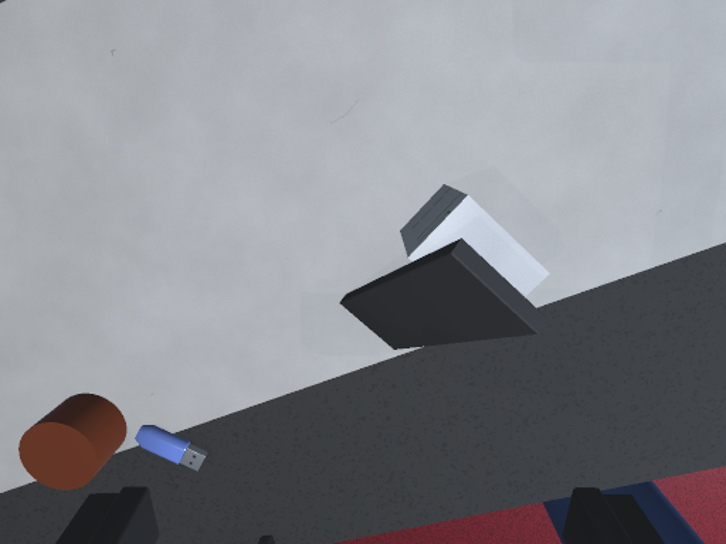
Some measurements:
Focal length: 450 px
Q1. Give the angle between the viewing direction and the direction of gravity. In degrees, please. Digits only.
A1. 15

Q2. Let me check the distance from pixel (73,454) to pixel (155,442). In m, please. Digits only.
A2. 0.04

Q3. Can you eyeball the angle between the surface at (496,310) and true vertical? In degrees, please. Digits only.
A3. 36

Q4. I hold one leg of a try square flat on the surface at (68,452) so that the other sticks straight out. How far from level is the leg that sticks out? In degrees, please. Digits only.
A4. 90

